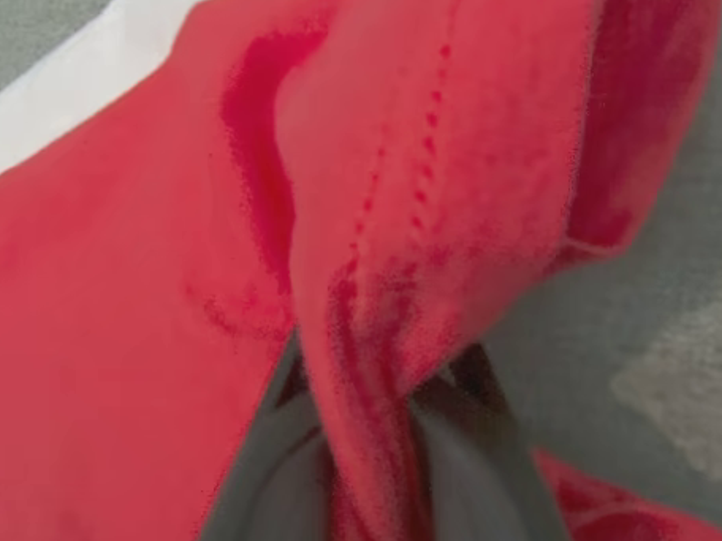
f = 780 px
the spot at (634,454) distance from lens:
99 mm.
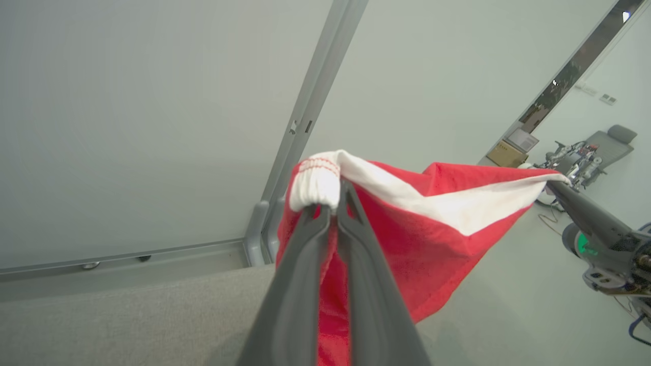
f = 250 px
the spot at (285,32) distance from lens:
356 mm.
